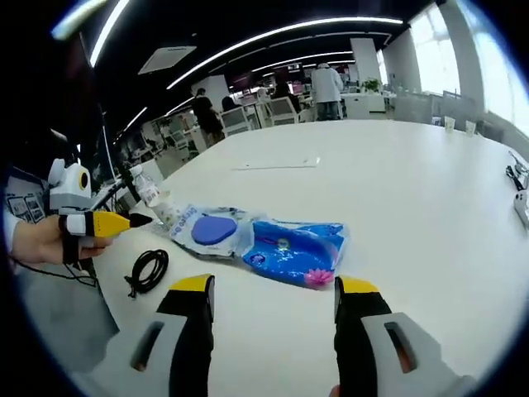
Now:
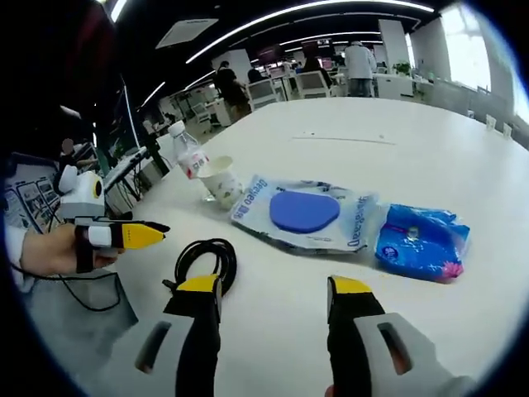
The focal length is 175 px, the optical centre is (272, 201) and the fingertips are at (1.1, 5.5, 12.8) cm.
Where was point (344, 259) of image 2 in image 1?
[228, 263]
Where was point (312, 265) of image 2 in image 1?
[208, 267]
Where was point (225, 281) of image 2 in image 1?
[154, 281]
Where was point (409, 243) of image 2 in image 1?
[279, 252]
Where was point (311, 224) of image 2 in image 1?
[212, 238]
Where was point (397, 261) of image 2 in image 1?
[261, 266]
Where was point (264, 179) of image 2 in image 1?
[195, 207]
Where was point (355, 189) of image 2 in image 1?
[251, 212]
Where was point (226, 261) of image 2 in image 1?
[161, 266]
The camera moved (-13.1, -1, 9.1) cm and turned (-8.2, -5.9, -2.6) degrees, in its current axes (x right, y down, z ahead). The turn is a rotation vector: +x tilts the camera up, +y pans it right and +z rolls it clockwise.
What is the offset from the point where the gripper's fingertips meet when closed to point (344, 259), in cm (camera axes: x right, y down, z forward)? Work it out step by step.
Same point in image 1: (228, 263)
Lens distortion: too large to triangulate
Depth ≈ 18.7 cm
Right of the camera ≈ 8.5 cm
Down from the camera ≈ 6.9 cm
Offset = (right, down, depth) − fingertips = (8.5, 6.9, 18.7) − (1.1, 5.5, 12.8) = (7.4, 1.4, 5.9) cm
Between the fingers? no
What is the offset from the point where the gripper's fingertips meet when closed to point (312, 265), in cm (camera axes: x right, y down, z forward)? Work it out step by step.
Same point in image 1: (208, 267)
Lens distortion: too large to triangulate
Depth ≈ 19.4 cm
Right of the camera ≈ 4.7 cm
Down from the camera ≈ 7.7 cm
Offset = (right, down, depth) − fingertips = (4.7, 7.7, 19.4) − (1.1, 5.5, 12.8) = (3.6, 2.2, 6.6) cm
Between the fingers? no
